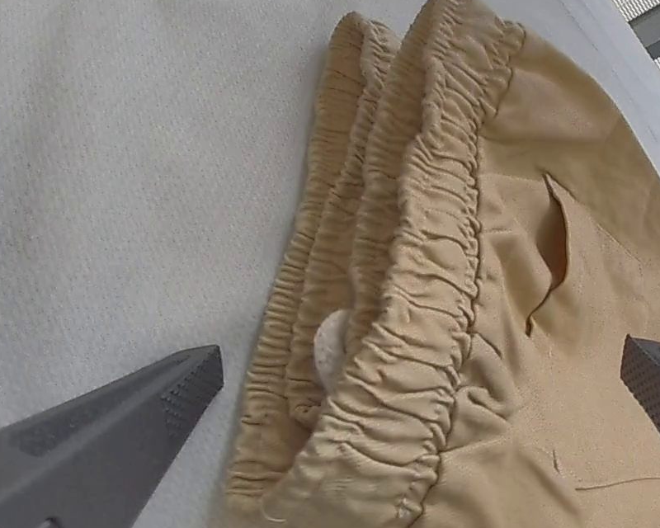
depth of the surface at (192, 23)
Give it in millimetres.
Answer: The surface at (192, 23) sits about 117 millimetres away.
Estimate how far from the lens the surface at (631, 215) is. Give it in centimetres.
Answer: I'd estimate 19.9 centimetres.
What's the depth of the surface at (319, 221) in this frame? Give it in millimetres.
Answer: The surface at (319, 221) sits about 120 millimetres away.
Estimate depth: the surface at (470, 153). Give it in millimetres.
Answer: Roughly 112 millimetres.
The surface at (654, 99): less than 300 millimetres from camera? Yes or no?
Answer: no
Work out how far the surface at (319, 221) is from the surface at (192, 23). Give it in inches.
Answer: I get 2.9 inches.
